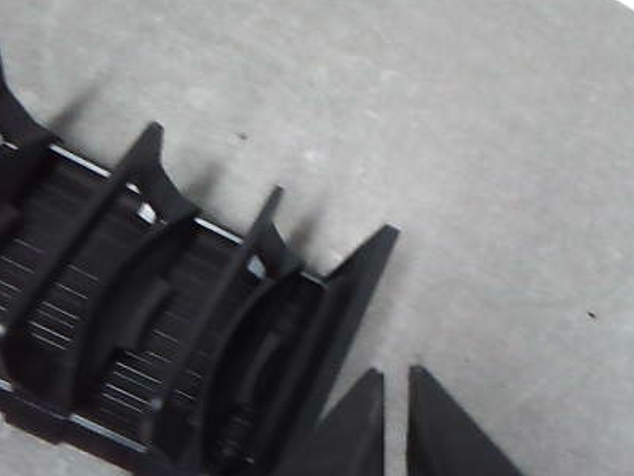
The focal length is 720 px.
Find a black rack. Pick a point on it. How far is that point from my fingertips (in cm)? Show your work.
Where the fingertips would meet: at (400, 392), depth ≈ 12.3 cm
Black rack: at (114, 342), depth ≈ 30.4 cm
Forward = object depth - fingertip depth = 30.4 - 12.3 = 18.1 cm
Right of the fingertips ≈ -11.9 cm
Down from the fingertips ≈ 2.2 cm
Straight-line distance = √(forward² + right² + down²) = √(18.1² + (-11.9)² + 2.2²) = 21.8 cm
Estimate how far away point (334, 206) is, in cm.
39.2
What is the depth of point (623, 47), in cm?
55.8
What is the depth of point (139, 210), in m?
0.33
